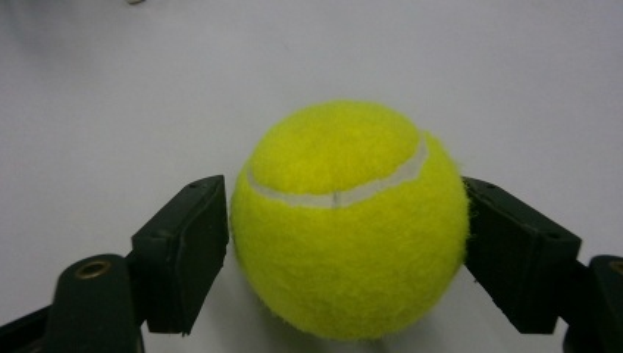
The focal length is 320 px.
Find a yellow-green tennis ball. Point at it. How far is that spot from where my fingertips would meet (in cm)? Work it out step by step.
Where the fingertips would meet: at (336, 194), depth ≈ 11.2 cm
Yellow-green tennis ball: at (348, 202), depth ≈ 6.4 cm
Forward = object depth − fingertip depth = 6.4 − 11.2 = -4.8 cm
Right of the fingertips ≈ -0.1 cm
Down from the fingertips ≈ -0.1 cm
Straight-line distance = √(forward² + right² + down²) = √((-4.8)² + (-0.1)² + (-0.1)²) = 4.8 cm
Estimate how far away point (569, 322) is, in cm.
6.4
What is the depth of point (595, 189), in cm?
14.3
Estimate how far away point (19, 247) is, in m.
0.121
